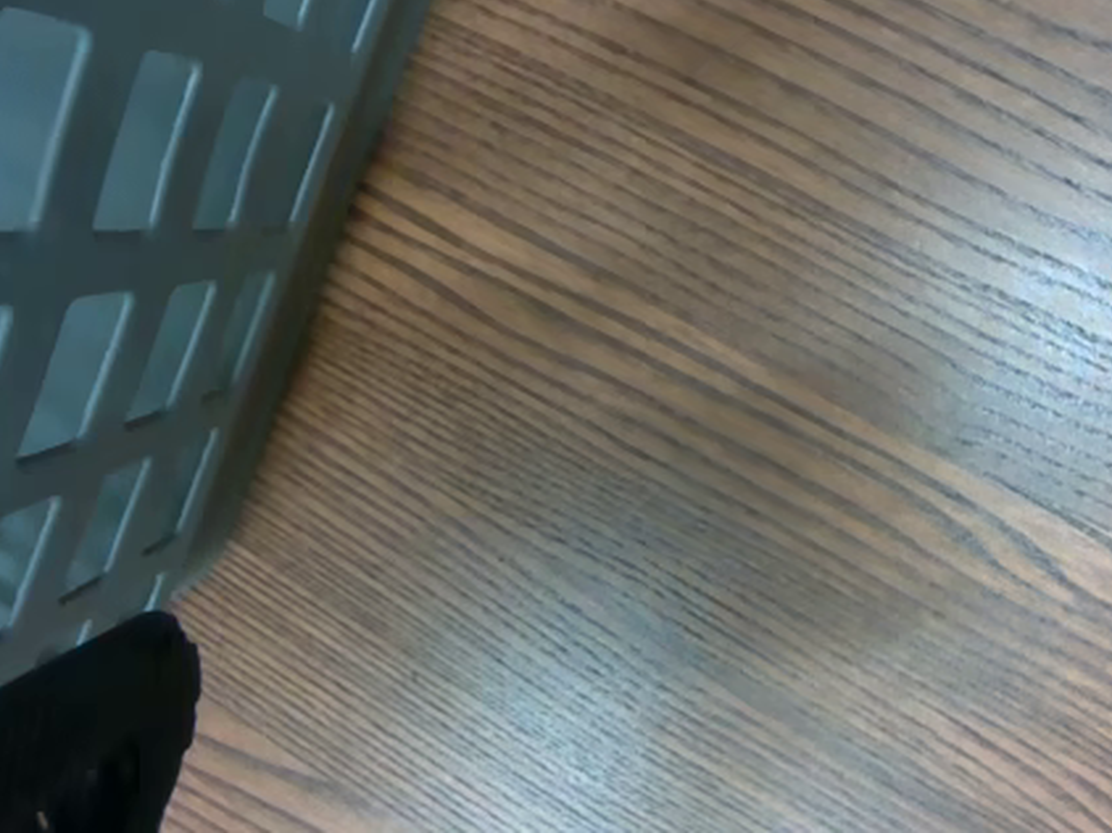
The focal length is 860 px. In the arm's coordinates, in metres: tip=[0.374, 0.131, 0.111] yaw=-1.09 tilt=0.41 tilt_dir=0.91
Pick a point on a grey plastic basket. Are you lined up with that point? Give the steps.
Grey plastic basket: at (104, 54)
Going straight down, the gripper lands at: (730, 461)
Gap right in the picture ≈ -0.073 m
Gap up in the picture ≈ 0.071 m
Picture right, in the arm's axes = (cos(yaw), sin(yaw)) = (cos(-1.09), sin(-1.09)) = (0.462, -0.887)
Picture up, in the arm's axes = (-sin(yaw), cos(yaw)) = (0.887, 0.462)
Move = gap right · picture right + gap up · picture up = -0.073 · (0.462, -0.887) + 0.071 · (0.887, 0.462) = (0.029, 0.098) m
New position = tip + move = (0.374, 0.131) + (0.029, 0.098) = (0.403, 0.229) m
Distance to move = √(0.029² + 0.098²) = 0.102 m
Lined up (within 0.02 m)? 0.102 ≥ 0.02, so no
